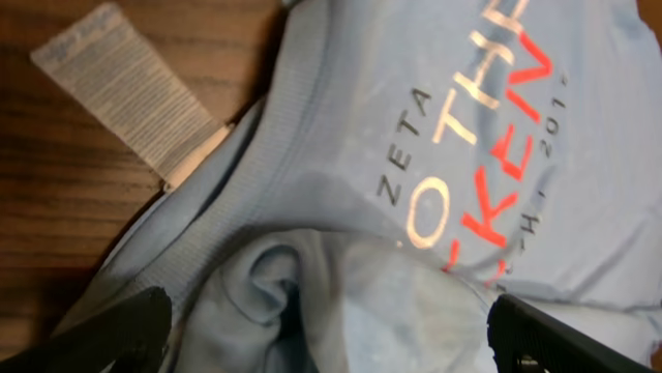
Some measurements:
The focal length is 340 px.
vertical aim offset for the shirt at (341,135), gripper frame (cm; positive means down) = -2.8
the white ribbed strip side relative to gripper (left/right) = left
the shirt horizontal offset from tool tip (cm; count right as positive) = 0.5
